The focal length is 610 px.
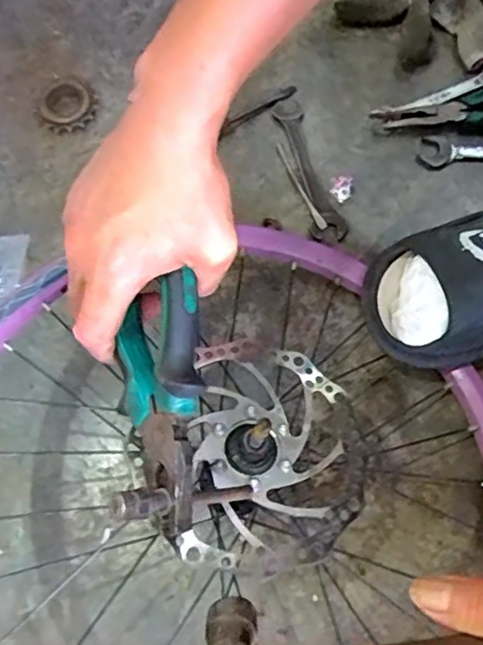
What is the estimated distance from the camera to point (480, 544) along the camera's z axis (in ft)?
1.51

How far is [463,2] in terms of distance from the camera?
23.82 inches

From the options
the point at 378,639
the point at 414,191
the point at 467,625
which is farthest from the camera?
the point at 414,191

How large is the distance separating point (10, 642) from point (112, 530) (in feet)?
0.35

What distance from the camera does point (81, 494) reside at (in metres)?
0.50

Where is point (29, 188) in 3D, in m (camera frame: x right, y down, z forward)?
(-0.206, -0.130, 0.606)

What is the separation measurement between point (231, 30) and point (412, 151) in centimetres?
34.0

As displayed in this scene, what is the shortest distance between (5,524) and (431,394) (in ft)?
1.19

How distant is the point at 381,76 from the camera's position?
2.065 feet

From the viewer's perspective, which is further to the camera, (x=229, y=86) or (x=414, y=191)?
(x=414, y=191)

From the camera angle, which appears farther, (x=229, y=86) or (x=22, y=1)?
(x=22, y=1)

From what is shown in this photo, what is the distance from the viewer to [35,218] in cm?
59.2

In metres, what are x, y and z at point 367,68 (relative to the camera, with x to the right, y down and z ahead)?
(0.133, -0.266, 0.631)

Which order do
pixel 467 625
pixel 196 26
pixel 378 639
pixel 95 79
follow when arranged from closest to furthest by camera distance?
pixel 467 625, pixel 196 26, pixel 378 639, pixel 95 79

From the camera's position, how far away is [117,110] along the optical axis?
0.63m

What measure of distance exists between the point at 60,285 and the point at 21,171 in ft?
0.66

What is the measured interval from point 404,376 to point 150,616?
0.910ft

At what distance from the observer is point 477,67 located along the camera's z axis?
60.9 centimetres

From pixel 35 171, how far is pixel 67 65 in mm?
125

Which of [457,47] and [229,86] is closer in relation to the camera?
[229,86]

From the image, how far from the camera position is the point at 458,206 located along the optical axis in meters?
0.57

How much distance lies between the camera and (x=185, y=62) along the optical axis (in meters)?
0.30

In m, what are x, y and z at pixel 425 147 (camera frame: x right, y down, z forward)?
(0.181, -0.171, 0.588)
